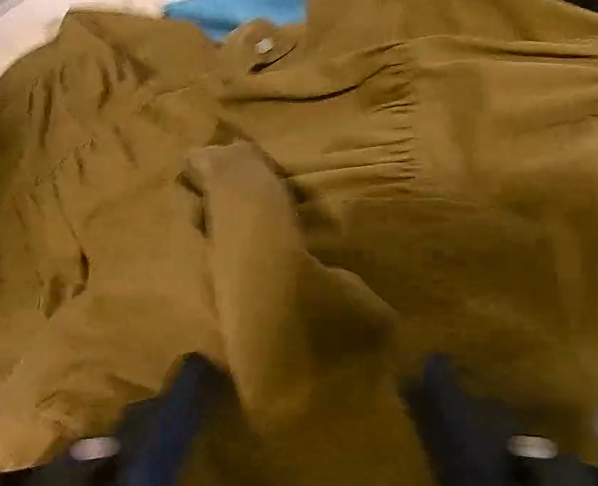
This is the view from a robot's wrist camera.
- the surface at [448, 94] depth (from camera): 18.3 cm.
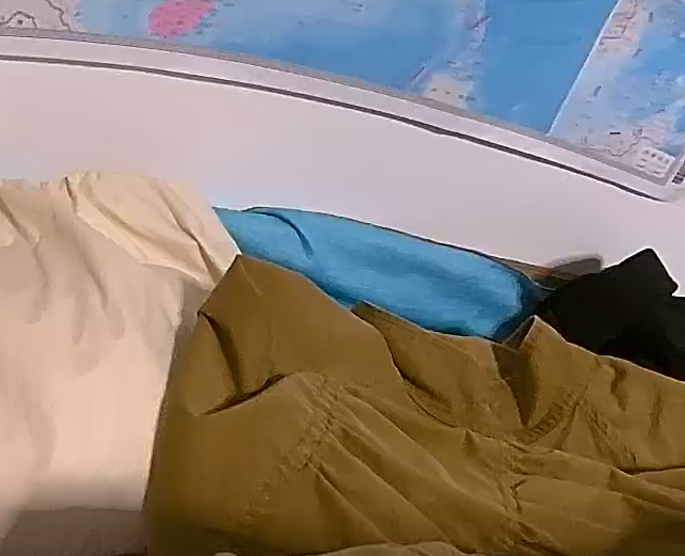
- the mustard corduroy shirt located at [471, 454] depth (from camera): 29.8 cm.
